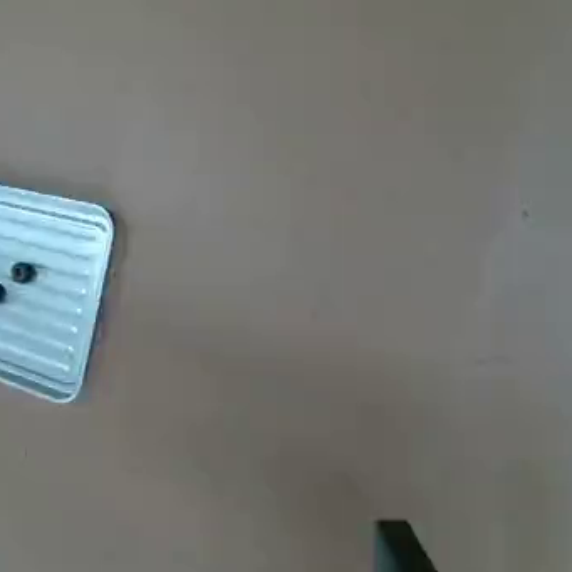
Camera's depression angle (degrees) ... 69
